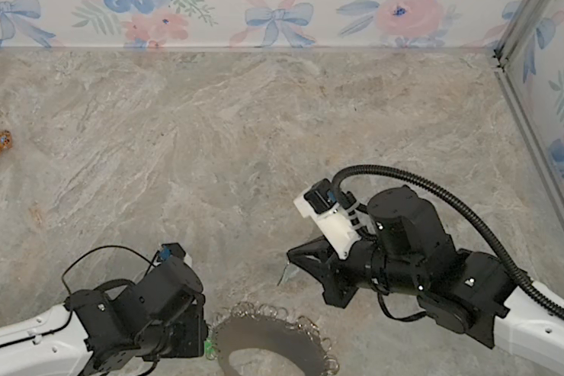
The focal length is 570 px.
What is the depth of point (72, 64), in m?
1.22
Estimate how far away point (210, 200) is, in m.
1.01
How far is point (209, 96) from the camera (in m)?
1.16
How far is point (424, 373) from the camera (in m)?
0.83
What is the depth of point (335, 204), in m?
0.68
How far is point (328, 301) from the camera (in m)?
0.70
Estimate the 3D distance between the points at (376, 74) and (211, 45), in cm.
35.8
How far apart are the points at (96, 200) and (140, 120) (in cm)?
19.1
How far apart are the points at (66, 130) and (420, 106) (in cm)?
70.5
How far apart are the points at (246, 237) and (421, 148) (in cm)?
38.9
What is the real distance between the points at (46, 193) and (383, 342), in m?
0.61
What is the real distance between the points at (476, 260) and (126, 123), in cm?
68.5
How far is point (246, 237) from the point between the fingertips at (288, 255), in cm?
18.5
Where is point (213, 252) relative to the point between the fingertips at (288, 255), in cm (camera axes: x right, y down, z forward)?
-10.1, 3.6, 16.2
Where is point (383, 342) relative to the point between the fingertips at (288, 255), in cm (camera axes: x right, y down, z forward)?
15.4, 14.8, 7.0
